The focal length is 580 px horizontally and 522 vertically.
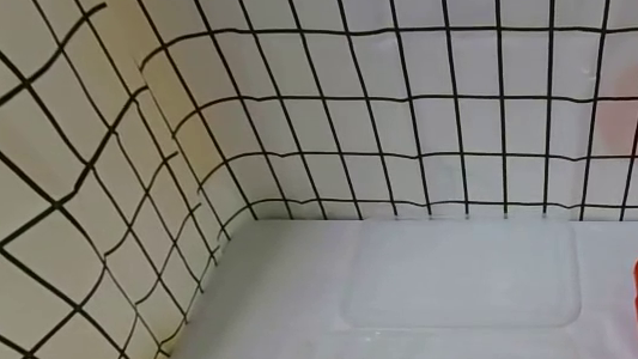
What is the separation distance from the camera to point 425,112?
0.688 m

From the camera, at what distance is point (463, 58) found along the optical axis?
0.630 meters

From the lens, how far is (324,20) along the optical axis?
643 mm

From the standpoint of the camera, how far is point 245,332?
706mm

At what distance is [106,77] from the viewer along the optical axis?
0.594m

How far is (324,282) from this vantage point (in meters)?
0.741
